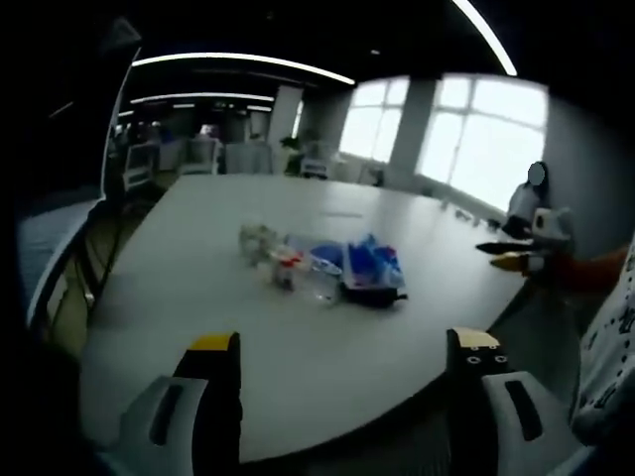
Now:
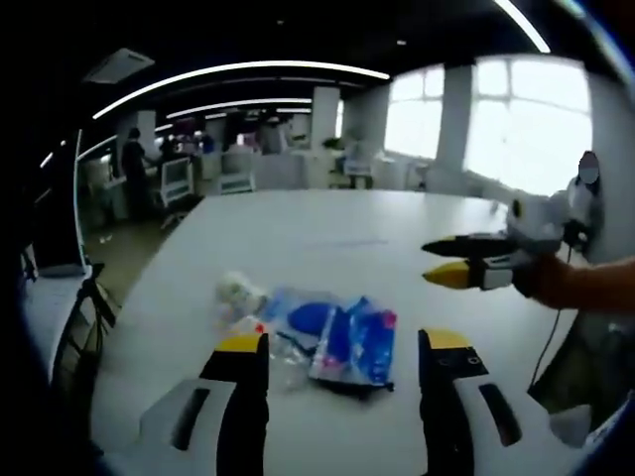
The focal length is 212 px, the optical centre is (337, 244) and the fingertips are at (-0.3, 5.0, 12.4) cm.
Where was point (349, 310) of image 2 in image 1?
[360, 245]
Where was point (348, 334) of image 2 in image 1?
[369, 256]
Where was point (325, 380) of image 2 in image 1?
[359, 289]
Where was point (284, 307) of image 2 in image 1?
[301, 248]
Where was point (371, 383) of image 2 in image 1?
[396, 288]
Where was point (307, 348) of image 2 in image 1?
[333, 273]
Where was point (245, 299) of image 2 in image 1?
[274, 237]
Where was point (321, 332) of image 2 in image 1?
[342, 261]
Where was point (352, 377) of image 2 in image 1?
[381, 285]
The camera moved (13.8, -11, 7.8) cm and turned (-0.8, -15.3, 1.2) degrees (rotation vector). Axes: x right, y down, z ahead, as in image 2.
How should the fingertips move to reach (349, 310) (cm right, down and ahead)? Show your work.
In image 1: (360, 245)
Lens distortion: small
Corrected for the turn = (360, 245) rotated by (0.8, 15.3, -1.2) degrees = (420, 241)
Shift in x = 420 - 349 = 71 px
Pixels from centre = 420 - 337 = 83 px
Depth = (focal length * move right - pixels from centre * move ahead) / shift = (212 * 13.8 - 83 * 7.8) / 71 = (2925.6 - 647.4) / 71 = 2278.2 / 71 = 32.1 cm
Right of the camera ~ 1.9 cm
Down from the camera ~ 10.4 cm
Offset = (right, down, depth) - fingertips = (1.9, 10.4, 32.1) - (-0.3, 5.0, 12.4) = (2.2, 5.4, 19.7) cm
If I closed now, would that point be between the fingertips? no
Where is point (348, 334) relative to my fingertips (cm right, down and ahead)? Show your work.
In image 1: (369, 256)
Lens distortion: small
Corrected for the turn = (369, 256) rotated by (0.8, 15.3, -1.2) degrees = (431, 253)
Shift in x = 431 - 348 = 83 px
Pixels from centre = 431 - 337 = 94 px
Depth = (focal length * move right - pixels from centre * move ahead) / shift = (212 * 13.8 - 94 * 7.8) / 83 = (2925.6 - 733.2) / 83 = 2192.4 / 83 = 26.4 cm
Right of the camera ~ 1.5 cm
Down from the camera ~ 12.1 cm
Offset = (right, down, depth) - fingertips = (1.5, 12.1, 26.4) - (-0.3, 5.0, 12.4) = (1.8, 7.1, 14.0) cm
If I closed now, would that point be between the fingertips? no
